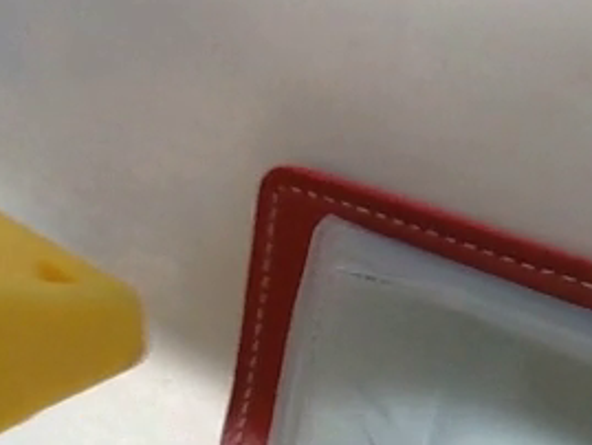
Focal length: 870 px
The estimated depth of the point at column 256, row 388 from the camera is 6 inches.
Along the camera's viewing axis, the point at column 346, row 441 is 6 inches out.
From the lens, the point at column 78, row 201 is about 7 inches away.
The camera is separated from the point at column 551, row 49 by 5 inches.
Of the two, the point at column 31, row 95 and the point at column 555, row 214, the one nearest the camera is the point at column 555, row 214.
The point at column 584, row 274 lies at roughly 5 inches from the camera.
